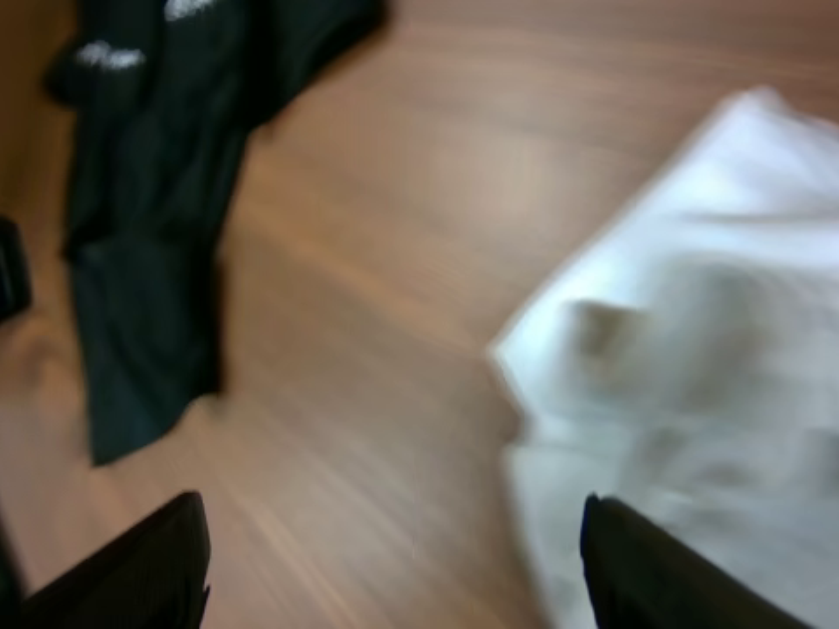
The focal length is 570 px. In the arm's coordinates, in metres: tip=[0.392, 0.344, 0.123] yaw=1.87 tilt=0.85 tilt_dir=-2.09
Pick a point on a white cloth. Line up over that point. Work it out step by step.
White cloth: pixel (759, 413)
Spot straight below the gripper: (639, 459)
Offset right in the image ≈ 0.038 m
Offset up in the image ≈ 0.017 m
Image right, in the arm's axes = (cos(yaw), sin(yaw)) = (cos(1.87), sin(1.87)) = (-0.295, 0.956)
Image up, in the arm's axes = (-sin(yaw), cos(yaw)) = (-0.956, -0.295)
Move = offset right · image right + offset up · image up = 0.038 · (-0.295, 0.956) + 0.017 · (-0.956, -0.295) = (-0.027, 0.031) m
Goal = tip + move = (0.392, 0.344) + (-0.027, 0.031) = (0.365, 0.375) m
Distance to move = √((-0.027)² + 0.031²) = 0.041 m
Already lined up (within 0.02 m)? 0.041 ≥ 0.02, so no
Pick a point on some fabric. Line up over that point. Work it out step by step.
Fabric: pixel (177, 70)
Spot straight below the gripper: (639, 459)
Offset right in the image ≈ -0.317 m
Offset up in the image ≈ 0.262 m
Image right, in the arm's axes = (cos(yaw), sin(yaw)) = (cos(1.87), sin(1.87)) = (-0.295, 0.956)
Image up, in the arm's axes = (-sin(yaw), cos(yaw)) = (-0.956, -0.295)
Move = offset right · image right + offset up · image up = -0.317 · (-0.295, 0.956) + 0.262 · (-0.956, -0.295) = (-0.157, -0.380) m
Goal = tip + move = (0.392, 0.344) + (-0.157, -0.380) = (0.235, -0.036) m
Distance to move = √((-0.157)² + (-0.380)²) = 0.411 m
Already lined up (within 0.02 m)? 0.411 ≥ 0.02, so no
